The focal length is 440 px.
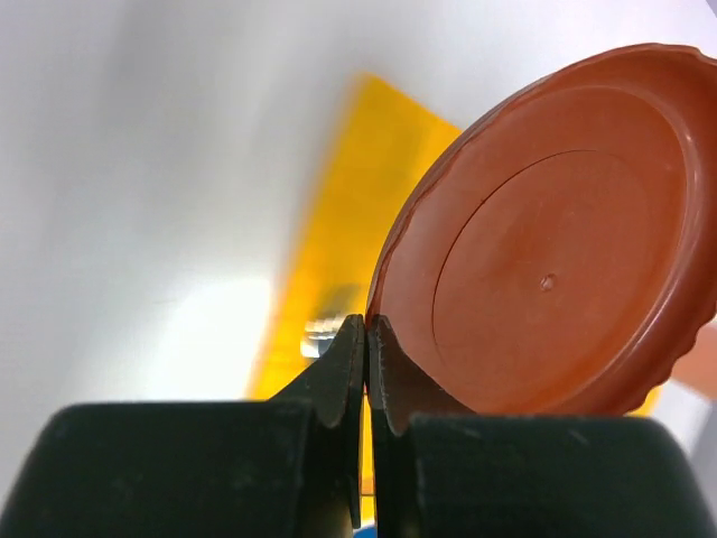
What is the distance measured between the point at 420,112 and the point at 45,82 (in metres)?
0.201

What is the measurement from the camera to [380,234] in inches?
11.46

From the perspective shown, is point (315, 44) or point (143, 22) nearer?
point (143, 22)

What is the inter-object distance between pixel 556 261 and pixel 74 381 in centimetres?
23.9

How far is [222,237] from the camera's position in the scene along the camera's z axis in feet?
0.790

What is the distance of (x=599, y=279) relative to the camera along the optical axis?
19.1cm

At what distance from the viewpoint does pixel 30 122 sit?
188 mm

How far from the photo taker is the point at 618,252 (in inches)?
7.46

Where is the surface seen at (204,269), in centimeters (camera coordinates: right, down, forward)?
(-8.8, 0.0, 24.0)

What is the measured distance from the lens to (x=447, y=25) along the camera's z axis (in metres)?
0.278

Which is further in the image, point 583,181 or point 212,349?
point 212,349

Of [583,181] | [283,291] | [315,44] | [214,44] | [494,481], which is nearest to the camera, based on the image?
[494,481]

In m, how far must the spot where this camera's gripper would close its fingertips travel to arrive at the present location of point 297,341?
0.140

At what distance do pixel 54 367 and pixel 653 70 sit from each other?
0.291m

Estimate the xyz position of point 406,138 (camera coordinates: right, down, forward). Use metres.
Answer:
(0.027, -0.085, 0.283)

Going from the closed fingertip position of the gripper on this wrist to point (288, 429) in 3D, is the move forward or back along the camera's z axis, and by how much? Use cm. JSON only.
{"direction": "back", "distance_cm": 11.4}

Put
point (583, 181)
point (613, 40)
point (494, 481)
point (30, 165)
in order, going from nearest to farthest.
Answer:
point (494, 481) < point (583, 181) < point (30, 165) < point (613, 40)

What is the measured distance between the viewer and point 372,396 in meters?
0.082

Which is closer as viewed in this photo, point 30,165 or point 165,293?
point 30,165

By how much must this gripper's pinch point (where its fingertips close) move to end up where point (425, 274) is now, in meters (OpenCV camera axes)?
(0.020, -0.018, 0.005)

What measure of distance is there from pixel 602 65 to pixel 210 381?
0.245m

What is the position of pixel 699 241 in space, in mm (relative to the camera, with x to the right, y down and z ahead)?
(152, -13, 196)

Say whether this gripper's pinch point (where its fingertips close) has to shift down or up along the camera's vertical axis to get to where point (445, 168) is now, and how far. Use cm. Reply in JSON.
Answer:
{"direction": "up", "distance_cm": 5.1}

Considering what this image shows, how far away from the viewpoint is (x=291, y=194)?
25.4cm

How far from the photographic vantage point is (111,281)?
0.219 metres

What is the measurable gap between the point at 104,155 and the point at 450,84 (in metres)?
0.211

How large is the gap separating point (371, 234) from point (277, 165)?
0.077 meters
